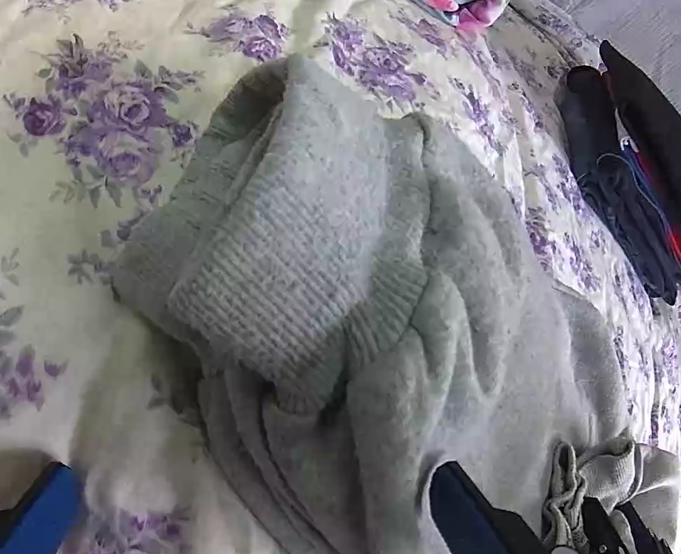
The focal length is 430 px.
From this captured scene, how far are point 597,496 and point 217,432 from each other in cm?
25.5

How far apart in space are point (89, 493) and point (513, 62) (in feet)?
1.741

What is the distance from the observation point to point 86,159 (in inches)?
4.70

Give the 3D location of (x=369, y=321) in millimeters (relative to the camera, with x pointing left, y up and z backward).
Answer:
(-7, -10, -94)

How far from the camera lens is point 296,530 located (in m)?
0.106

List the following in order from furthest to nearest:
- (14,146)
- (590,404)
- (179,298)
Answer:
(590,404)
(14,146)
(179,298)

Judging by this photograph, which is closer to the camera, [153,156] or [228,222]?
[228,222]

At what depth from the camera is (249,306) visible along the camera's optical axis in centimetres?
8.2

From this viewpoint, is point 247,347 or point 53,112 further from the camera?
point 53,112

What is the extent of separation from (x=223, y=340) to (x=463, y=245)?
0.223ft

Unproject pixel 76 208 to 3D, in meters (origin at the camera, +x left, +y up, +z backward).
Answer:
(0.078, 0.024, -0.112)

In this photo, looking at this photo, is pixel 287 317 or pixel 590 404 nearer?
pixel 287 317

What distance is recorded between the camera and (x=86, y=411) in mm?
94

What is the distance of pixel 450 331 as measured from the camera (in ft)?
0.323

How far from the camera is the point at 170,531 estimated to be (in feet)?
0.308

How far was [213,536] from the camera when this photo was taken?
100 mm

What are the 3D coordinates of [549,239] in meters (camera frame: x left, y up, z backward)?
(-0.160, 0.034, -0.301)

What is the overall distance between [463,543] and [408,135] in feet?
0.351

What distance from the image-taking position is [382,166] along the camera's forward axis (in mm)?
109

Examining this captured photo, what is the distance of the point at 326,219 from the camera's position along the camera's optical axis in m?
0.090

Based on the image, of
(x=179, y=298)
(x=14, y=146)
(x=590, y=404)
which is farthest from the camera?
(x=590, y=404)

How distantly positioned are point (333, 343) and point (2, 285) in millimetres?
90
